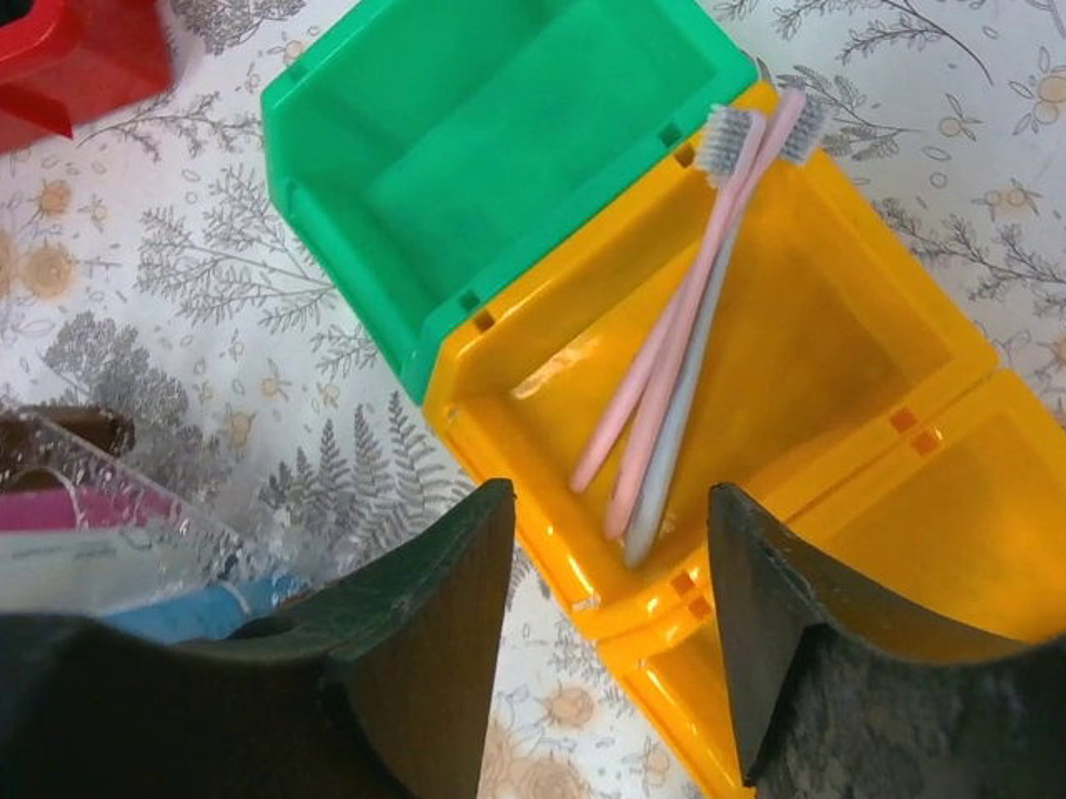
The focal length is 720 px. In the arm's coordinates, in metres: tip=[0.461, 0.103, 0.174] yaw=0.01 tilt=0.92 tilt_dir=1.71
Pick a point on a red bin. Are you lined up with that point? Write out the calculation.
Red bin: at (74, 59)
Spot straight below the gripper: (675, 466)
Offset right in the picture ~ -0.261 m
Offset up in the picture ~ 0.181 m
Picture right, in the arm's axes = (cos(yaw), sin(yaw)) = (cos(0.01), sin(0.01)) = (1.000, 0.010)
Picture up, in the arm's axes = (-sin(yaw), cos(yaw)) = (-0.010, 1.000)
Move = offset right * picture right + offset up * picture up = -0.261 * (1.000, 0.010) + 0.181 * (-0.010, 1.000) = (-0.263, 0.178) m
New position = tip + move = (0.461, 0.103) + (-0.263, 0.178) = (0.198, 0.281) m
Distance to move = sqrt((-0.263)**2 + 0.178**2) = 0.318 m
Lined up (within 0.02 m)? 0.318 >= 0.02, so no
